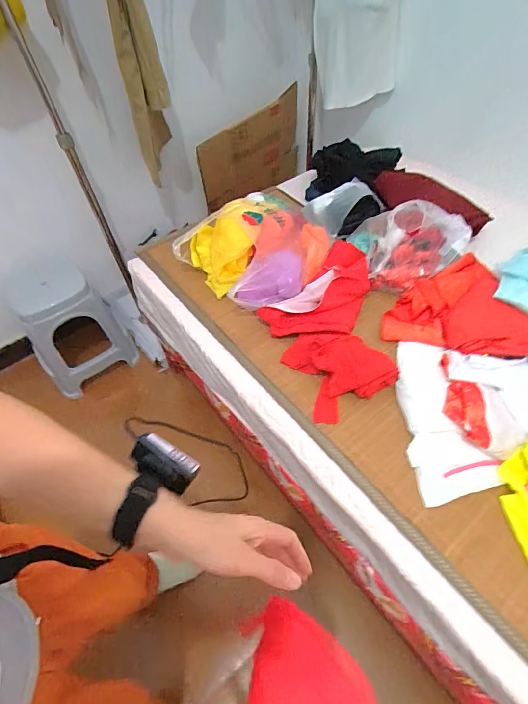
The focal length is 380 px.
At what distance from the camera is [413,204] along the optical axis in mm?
979

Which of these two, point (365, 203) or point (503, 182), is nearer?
point (365, 203)

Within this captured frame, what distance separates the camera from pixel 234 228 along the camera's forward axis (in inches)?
38.01

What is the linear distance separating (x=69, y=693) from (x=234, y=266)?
857mm

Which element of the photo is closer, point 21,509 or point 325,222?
point 21,509

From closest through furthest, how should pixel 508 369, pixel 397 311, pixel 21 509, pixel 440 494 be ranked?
pixel 21 509 < pixel 440 494 < pixel 508 369 < pixel 397 311

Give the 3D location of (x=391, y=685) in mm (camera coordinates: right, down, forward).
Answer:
(413, 1077, 1213)

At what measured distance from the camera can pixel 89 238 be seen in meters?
1.526

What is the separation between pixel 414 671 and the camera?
3.925 feet

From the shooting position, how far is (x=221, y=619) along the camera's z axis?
44.04 inches

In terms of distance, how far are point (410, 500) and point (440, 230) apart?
2.191 ft

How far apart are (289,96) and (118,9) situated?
27.40 inches

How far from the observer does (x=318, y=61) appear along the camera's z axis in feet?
5.914

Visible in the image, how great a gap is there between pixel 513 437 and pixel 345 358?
1.184ft

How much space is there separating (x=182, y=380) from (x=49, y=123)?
1000 mm

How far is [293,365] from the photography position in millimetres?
909

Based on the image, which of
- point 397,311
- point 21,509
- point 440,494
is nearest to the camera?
point 21,509

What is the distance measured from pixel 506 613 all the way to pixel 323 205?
41.08 inches

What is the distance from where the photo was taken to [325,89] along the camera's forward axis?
1.826 metres

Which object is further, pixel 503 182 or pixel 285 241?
pixel 503 182

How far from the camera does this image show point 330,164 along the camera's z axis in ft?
4.290

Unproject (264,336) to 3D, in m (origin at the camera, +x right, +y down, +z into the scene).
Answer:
(0.001, -0.040, 0.966)

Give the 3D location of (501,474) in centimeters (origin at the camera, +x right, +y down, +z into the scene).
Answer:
(45.7, 23.6, 72.4)
